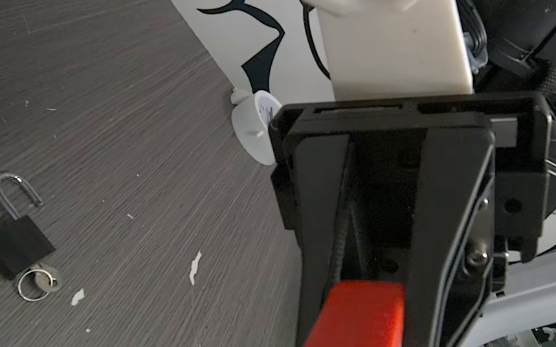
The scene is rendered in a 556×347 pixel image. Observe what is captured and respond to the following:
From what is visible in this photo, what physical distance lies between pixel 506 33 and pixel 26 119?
0.334 m

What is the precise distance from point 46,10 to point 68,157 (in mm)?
142

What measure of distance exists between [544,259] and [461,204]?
34.1 cm

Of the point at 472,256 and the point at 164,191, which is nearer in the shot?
the point at 472,256

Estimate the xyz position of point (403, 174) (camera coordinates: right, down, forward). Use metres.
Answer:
(0.044, 0.000, 0.143)

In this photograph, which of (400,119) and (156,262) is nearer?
(400,119)

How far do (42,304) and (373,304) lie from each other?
0.881 ft

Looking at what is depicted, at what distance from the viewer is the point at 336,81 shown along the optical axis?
148 millimetres

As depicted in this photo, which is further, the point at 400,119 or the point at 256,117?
the point at 256,117

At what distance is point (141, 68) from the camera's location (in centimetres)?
49.4

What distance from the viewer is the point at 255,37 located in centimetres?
66.8

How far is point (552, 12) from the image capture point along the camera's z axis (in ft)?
0.574

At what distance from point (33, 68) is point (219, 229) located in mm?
207

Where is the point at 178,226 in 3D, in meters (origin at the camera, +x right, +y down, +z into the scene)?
(-0.088, 0.046, 0.424)

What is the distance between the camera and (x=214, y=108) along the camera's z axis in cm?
57.2

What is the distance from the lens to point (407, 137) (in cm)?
13.6

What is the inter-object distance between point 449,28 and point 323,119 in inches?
2.01

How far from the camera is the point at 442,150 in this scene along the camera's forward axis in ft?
0.408

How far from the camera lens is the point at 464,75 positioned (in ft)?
0.442

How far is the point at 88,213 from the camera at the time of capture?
358mm

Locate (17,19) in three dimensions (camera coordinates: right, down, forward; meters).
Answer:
(-0.206, -0.116, 0.396)

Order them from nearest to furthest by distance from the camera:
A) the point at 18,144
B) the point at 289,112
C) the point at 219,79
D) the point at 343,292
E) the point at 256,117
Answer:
the point at 343,292
the point at 289,112
the point at 18,144
the point at 256,117
the point at 219,79

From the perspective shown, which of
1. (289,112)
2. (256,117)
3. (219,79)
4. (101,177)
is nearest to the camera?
(289,112)
